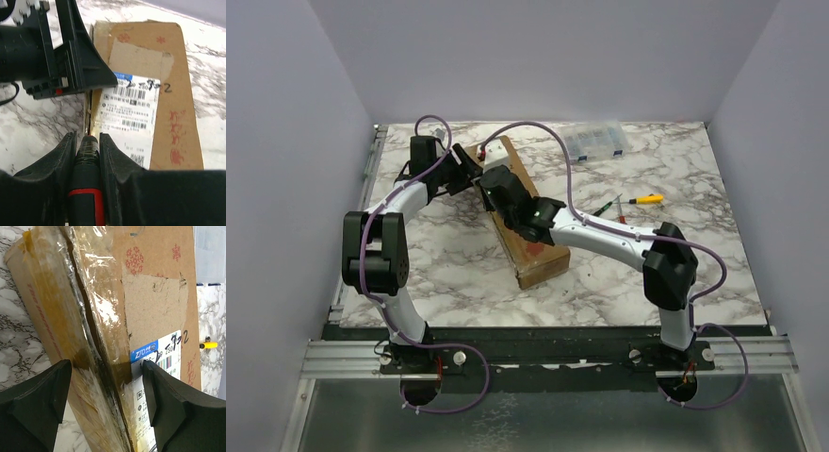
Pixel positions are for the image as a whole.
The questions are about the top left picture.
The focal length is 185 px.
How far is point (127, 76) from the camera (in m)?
0.256
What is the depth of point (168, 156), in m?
0.218
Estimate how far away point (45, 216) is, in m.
0.062
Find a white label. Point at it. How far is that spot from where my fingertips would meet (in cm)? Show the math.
Where the fingertips would meet: at (90, 138), depth ≈ 14.9 cm
White label: at (129, 106), depth ≈ 24.1 cm
Ahead = object depth - fingertip depth = 24.1 - 14.9 = 9.2 cm
Right of the fingertips ≈ 4.7 cm
Down from the fingertips ≈ -3.0 cm
Total distance = √(ahead² + right² + down²) = √(9.2² + 4.7² + (-3.0)²) = 10.8 cm
